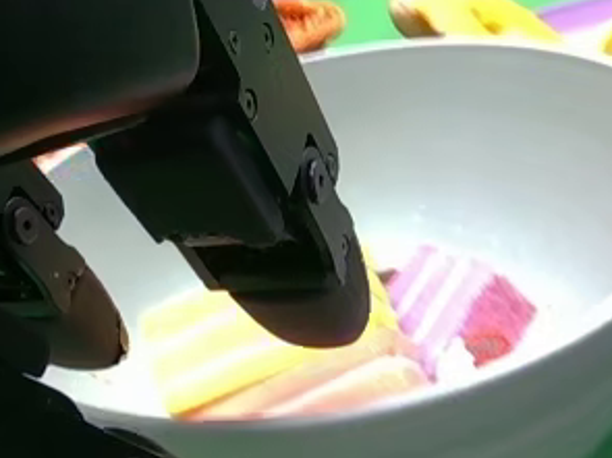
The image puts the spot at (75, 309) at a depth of 17.8cm.
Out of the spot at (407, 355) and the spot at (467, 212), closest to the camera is the spot at (407, 355).
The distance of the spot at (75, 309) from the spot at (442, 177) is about 16.2cm.
